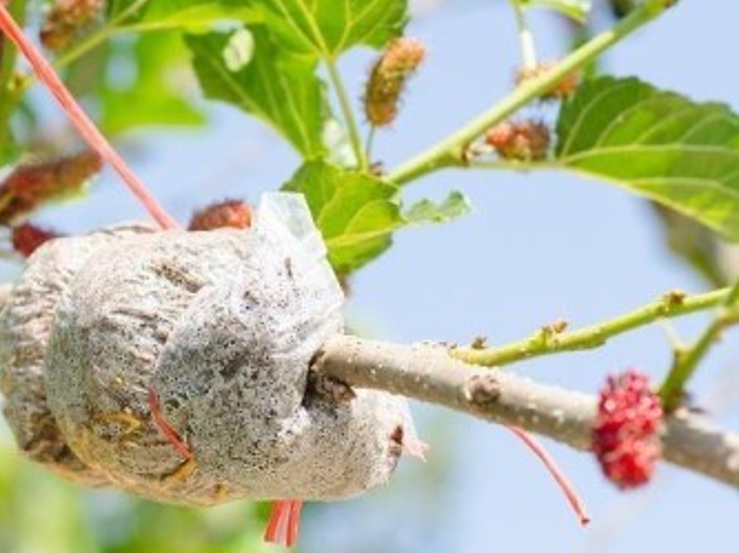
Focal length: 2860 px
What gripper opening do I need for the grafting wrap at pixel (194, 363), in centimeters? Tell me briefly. I'd estimate 7 cm.
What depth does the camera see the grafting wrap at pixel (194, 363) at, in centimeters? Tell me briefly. It's 58 cm away.
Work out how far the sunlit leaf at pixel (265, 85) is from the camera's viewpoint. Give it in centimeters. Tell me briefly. Close to 72 cm.
